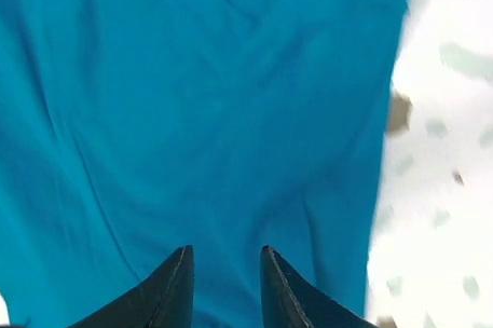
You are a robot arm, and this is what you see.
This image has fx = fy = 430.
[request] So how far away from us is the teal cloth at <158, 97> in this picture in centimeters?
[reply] 21.2cm
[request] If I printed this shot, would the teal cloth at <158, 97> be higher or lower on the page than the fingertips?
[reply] Higher
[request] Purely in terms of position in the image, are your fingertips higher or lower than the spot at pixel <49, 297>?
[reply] Higher
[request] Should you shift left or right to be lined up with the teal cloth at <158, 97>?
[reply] Left
